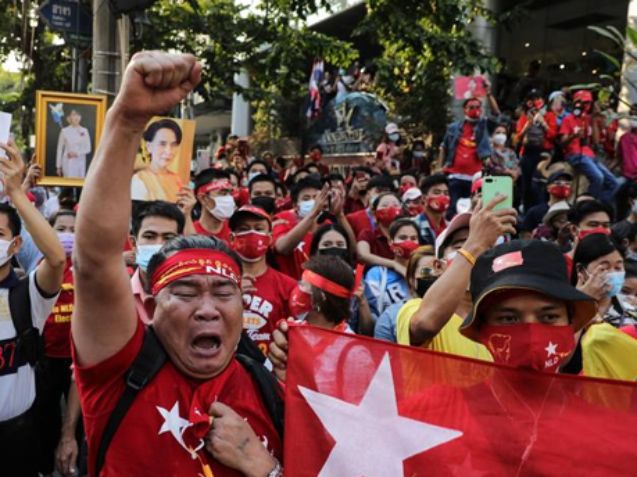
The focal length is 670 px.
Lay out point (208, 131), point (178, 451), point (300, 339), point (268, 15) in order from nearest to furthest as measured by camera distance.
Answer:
point (178, 451) < point (300, 339) < point (268, 15) < point (208, 131)

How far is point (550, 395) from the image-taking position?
2.12 metres

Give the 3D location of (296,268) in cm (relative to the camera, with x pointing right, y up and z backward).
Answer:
(-20, -26, -584)

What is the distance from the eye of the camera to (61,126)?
5.26m

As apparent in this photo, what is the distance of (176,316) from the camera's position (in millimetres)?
2064

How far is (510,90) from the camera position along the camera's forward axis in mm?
17812

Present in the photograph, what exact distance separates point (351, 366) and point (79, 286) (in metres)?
0.97

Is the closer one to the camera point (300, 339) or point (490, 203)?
point (300, 339)

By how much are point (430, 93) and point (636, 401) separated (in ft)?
49.1

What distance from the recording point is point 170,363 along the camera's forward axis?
6.79ft

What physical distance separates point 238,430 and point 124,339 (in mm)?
443

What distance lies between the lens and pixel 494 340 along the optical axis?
7.48 ft

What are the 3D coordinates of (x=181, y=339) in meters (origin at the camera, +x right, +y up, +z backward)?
(-0.43, -0.32, -2.07)

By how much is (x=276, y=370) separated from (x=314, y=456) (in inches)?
16.3

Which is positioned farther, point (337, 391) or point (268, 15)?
point (268, 15)

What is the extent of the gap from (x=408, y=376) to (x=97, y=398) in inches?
39.6

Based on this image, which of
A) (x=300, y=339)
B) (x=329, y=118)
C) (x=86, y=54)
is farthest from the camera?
(x=329, y=118)

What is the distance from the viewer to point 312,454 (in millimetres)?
2204

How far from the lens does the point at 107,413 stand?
196cm

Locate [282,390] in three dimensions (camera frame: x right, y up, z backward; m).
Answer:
(-0.13, -0.54, -2.35)

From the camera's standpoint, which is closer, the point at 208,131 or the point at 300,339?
the point at 300,339

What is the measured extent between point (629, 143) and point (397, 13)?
4.40 meters

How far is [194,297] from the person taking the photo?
211 centimetres
